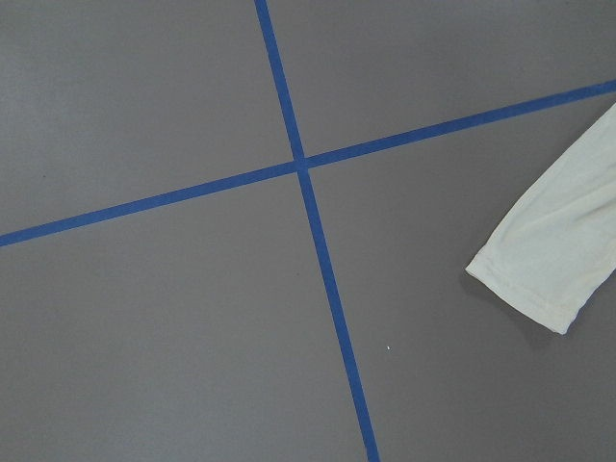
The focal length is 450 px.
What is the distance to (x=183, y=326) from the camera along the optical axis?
39.4cm

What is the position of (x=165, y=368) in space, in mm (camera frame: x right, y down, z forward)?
(-126, 118, 394)

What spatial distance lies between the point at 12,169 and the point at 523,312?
465 mm

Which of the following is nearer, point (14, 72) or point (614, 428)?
point (614, 428)

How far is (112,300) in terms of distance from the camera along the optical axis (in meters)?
0.40

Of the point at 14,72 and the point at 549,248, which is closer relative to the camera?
the point at 549,248

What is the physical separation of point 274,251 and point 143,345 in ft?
0.47

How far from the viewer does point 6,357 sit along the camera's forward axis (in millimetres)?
400

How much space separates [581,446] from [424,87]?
335 mm

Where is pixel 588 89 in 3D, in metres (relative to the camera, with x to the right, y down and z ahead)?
(0.241, -0.124, 0.383)

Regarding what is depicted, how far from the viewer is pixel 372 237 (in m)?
0.39

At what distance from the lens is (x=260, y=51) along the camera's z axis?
15.57 inches

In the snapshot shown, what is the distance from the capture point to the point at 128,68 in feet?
1.31

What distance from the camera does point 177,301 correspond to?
0.40 m

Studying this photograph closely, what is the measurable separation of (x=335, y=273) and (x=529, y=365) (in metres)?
0.18

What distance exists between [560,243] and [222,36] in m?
0.34

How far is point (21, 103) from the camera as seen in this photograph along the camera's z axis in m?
0.40

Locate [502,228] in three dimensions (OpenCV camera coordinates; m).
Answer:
(0.164, -0.004, 0.378)

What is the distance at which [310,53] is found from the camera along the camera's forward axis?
394 mm

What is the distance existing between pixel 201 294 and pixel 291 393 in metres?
0.12
